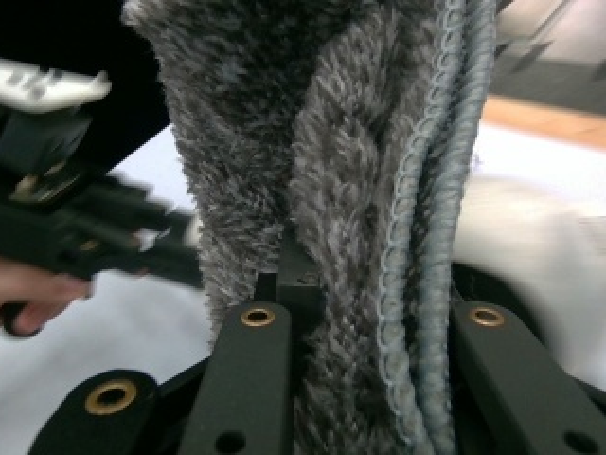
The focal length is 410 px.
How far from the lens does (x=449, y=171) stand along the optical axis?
0.246ft

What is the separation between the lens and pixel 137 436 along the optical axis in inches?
2.01

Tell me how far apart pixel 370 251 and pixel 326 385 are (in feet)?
0.089

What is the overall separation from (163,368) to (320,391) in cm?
27.8

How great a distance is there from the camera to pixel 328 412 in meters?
0.077

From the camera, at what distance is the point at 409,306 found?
0.075 m

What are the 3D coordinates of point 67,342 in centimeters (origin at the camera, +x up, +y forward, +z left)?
(-10.3, 37.3, 21.1)

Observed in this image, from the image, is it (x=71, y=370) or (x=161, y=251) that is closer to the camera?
(x=161, y=251)

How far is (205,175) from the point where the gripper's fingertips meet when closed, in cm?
4.7

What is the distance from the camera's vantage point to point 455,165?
0.246ft

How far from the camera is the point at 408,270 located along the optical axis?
75 millimetres

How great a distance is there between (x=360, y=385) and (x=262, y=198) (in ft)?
0.195

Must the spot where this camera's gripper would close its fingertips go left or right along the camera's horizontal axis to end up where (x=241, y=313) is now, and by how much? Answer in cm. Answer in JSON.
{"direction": "left", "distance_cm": 2.3}

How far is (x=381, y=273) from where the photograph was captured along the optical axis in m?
0.073

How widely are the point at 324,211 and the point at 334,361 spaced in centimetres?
3.0

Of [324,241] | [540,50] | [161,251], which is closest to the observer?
[324,241]

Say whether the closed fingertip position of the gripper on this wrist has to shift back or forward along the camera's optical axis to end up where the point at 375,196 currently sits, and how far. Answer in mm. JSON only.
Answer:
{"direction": "back", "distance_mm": 33}

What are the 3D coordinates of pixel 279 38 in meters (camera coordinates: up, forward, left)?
(0.043, 0.093, 0.005)

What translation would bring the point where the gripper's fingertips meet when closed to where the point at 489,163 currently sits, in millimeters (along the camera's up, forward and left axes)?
(61, 239, -150)

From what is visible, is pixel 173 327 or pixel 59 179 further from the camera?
pixel 173 327

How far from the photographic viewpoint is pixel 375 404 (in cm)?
7.3

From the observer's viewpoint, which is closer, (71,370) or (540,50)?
(71,370)

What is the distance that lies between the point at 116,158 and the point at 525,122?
0.522 m

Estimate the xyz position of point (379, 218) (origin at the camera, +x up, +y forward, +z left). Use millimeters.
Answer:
(2, 77, -15)

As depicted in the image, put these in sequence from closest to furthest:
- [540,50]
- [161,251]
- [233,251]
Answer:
[233,251], [161,251], [540,50]

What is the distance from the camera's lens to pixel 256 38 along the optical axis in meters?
0.093

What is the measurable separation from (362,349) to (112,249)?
173mm
